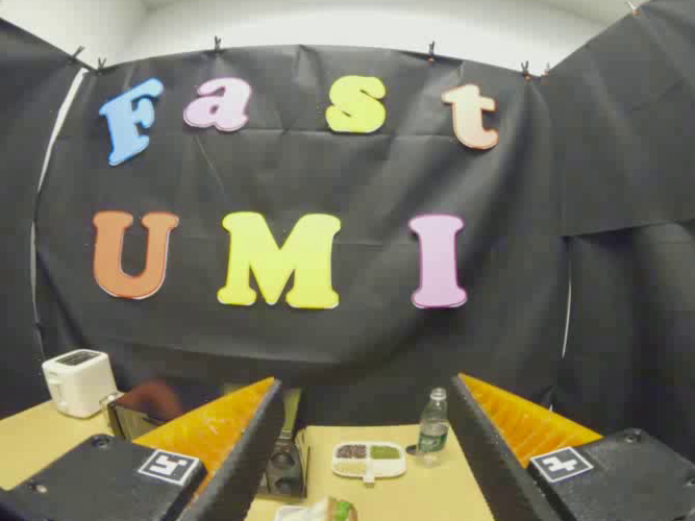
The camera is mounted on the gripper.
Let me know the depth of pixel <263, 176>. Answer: 0.951 meters
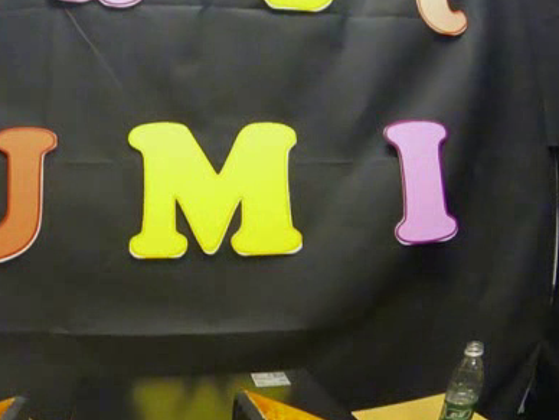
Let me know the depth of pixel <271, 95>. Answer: 0.917 meters
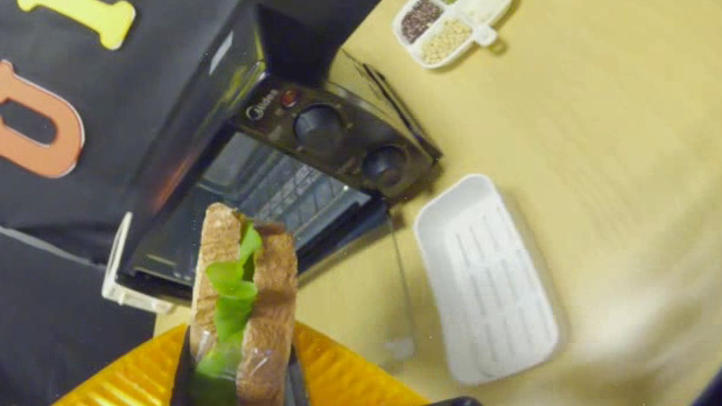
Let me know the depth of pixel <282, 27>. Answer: 0.327 meters
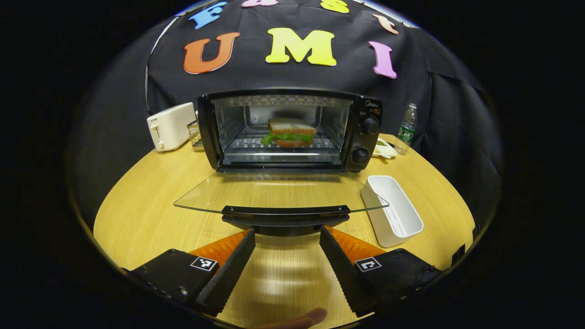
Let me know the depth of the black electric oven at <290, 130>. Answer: 0.314 meters
